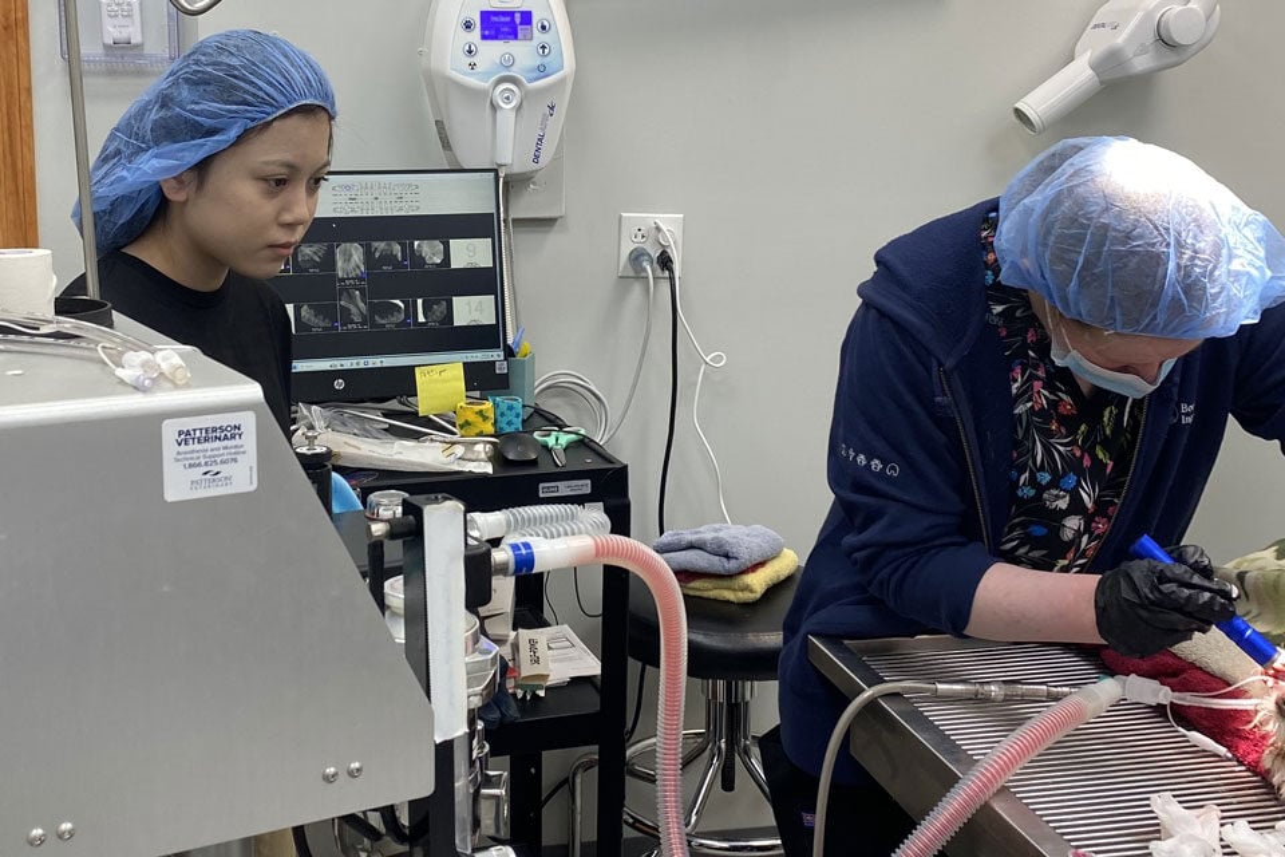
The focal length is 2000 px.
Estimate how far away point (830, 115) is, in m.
3.202
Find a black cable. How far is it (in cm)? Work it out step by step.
Pixel: (672, 379)
Edges: (661, 532), (667, 251)
Size in pixels = √((667 - 661)² + (532 - 251)²) = 281 px
Physical size ≈ 44.3 cm
Depth = focal length × physical size / size in pixels = 2000 × 44.3 / 281 = 315.3 cm
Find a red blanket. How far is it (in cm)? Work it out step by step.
Pixel: (1201, 718)
Edges: (1103, 648), (1270, 775)
Size in pixels = √((1270 - 1103)² + (775 - 648)²) = 210 px
Physical size ≈ 21.4 cm
Depth = focal length × physical size / size in pixels = 2000 × 21.4 / 210 = 203.8 cm
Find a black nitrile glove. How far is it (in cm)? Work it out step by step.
Pixel: (1157, 605)
Edges: (1096, 613), (1232, 595)
Size in pixels = √((1232 - 1096)² + (613 - 595)²) = 137 px
Physical size ≈ 13.5 cm
Depth = focal length × physical size / size in pixels = 2000 × 13.5 / 137 = 197.1 cm
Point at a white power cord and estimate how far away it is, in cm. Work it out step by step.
Pixel: (706, 359)
Edges: (657, 220), (727, 522)
Size in pixels = √((727 - 657)² + (522 - 220)²) = 310 px
Physical size ≈ 50.1 cm
Depth = focal length × physical size / size in pixels = 2000 × 50.1 / 310 = 323.2 cm
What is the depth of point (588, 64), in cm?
308.1
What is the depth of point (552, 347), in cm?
316.4
